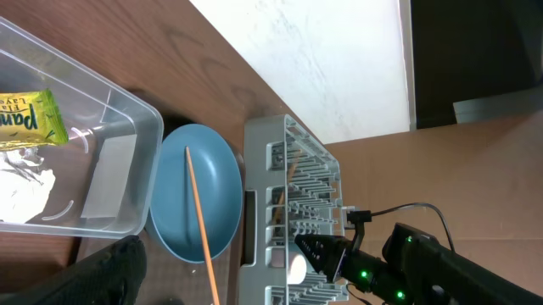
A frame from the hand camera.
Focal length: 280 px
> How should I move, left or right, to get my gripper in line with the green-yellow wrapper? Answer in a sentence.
Relative to the gripper, the green-yellow wrapper is on the left.
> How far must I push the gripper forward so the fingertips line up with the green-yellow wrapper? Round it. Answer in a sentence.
The fingertips would draw level with the green-yellow wrapper after a forward move of 15 centimeters.
